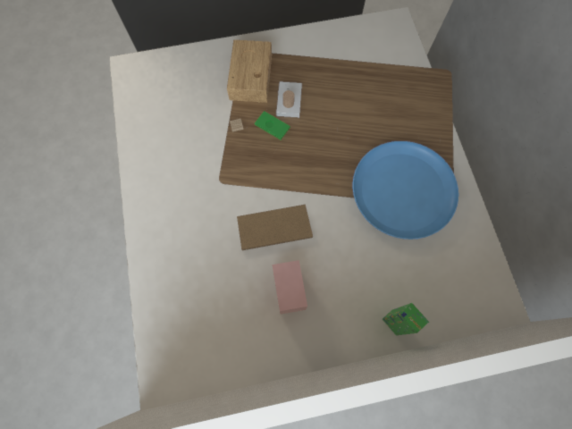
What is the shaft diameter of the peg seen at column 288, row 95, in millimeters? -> 27 mm
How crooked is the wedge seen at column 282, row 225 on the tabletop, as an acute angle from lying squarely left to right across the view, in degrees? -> 11°
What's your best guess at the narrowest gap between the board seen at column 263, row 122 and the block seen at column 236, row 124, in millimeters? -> 28 mm
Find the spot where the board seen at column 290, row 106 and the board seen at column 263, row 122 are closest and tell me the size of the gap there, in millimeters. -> 9 mm
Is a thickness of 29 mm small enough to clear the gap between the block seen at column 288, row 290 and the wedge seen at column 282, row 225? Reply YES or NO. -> YES
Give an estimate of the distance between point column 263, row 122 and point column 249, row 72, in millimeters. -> 122 mm
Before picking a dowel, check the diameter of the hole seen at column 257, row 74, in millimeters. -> 18 mm
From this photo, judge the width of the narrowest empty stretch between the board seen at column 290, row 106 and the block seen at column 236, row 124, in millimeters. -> 85 mm
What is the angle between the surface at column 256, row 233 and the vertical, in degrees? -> 80°
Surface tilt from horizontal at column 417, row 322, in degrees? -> 0°
